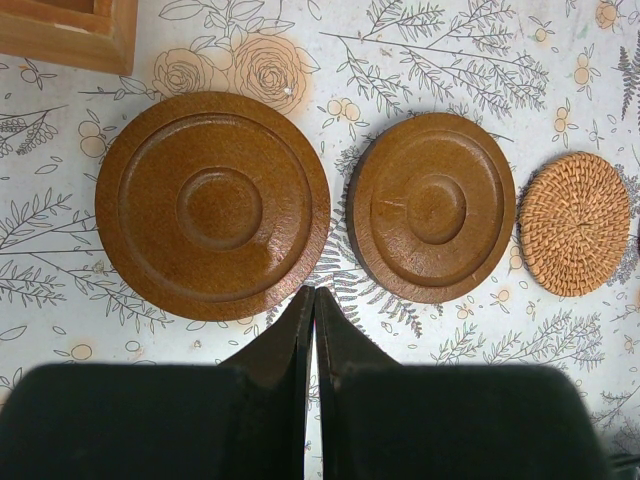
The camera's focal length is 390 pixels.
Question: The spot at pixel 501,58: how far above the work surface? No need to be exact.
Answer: 0 cm.

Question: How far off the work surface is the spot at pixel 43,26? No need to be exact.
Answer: 4 cm.

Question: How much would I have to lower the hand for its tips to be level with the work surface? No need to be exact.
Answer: 6 cm.

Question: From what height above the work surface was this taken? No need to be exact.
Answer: 20 cm.

